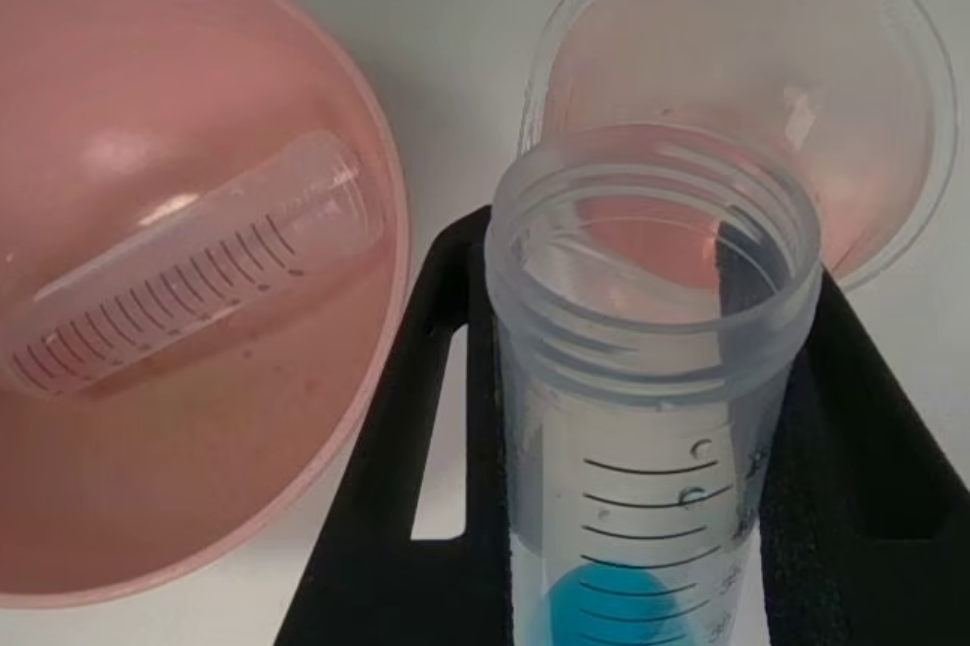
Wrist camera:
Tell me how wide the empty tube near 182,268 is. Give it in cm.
Close to 2.9 centimeters.

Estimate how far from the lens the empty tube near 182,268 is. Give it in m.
Around 0.241 meters.

